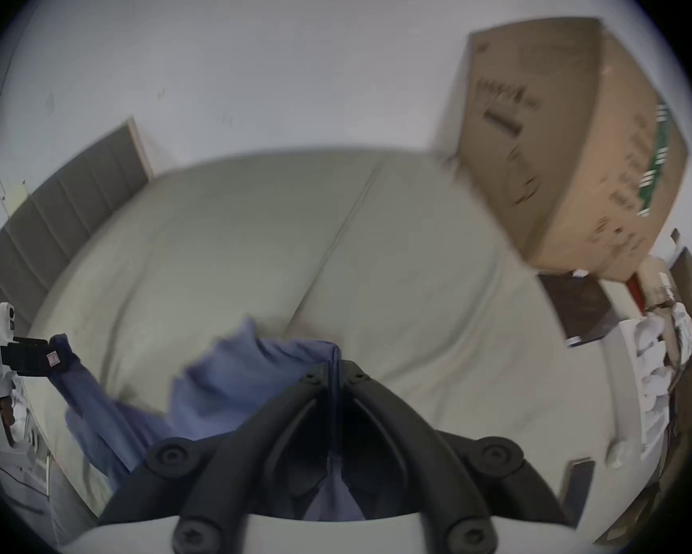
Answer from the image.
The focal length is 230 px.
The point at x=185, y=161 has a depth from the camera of 854 mm.
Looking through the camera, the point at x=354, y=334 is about 294 mm away.
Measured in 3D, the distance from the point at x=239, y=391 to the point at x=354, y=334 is 161 mm.
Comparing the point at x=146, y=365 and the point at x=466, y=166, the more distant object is the point at x=466, y=166.
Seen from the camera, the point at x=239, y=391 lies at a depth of 223 mm.
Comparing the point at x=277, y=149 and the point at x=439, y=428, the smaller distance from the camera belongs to the point at x=439, y=428.
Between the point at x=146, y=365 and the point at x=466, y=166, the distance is 998 mm.
